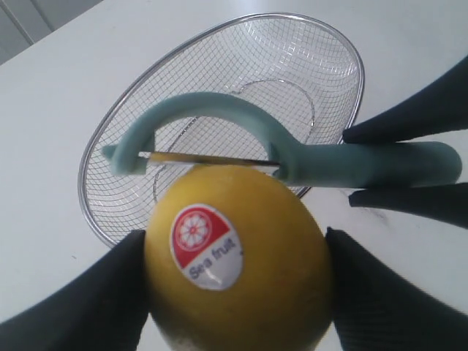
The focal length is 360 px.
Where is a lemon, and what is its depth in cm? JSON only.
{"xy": [234, 255], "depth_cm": 9.3}
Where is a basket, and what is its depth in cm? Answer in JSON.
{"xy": [350, 58], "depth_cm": 36.8}
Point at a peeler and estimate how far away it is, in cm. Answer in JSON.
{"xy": [365, 164], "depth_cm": 13.2}
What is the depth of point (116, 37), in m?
0.548
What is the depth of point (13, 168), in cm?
43.1
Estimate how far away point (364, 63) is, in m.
0.437
